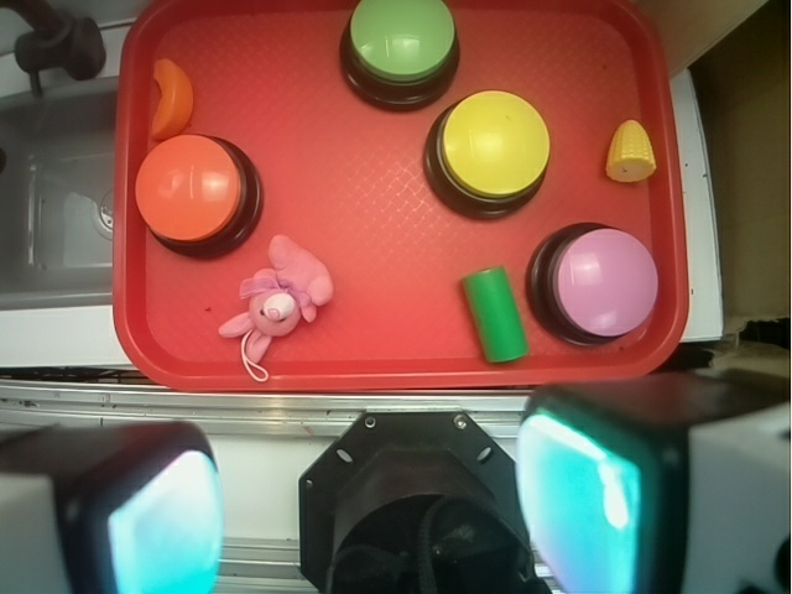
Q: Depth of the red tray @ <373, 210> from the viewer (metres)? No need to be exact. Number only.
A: 0.30
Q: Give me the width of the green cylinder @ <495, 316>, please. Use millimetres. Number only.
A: 30
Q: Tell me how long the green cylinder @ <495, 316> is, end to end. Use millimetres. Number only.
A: 65
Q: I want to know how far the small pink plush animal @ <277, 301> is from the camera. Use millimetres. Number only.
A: 263
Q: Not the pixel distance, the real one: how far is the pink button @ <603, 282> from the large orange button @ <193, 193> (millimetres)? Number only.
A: 279
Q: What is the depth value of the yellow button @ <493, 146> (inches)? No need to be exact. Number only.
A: 11
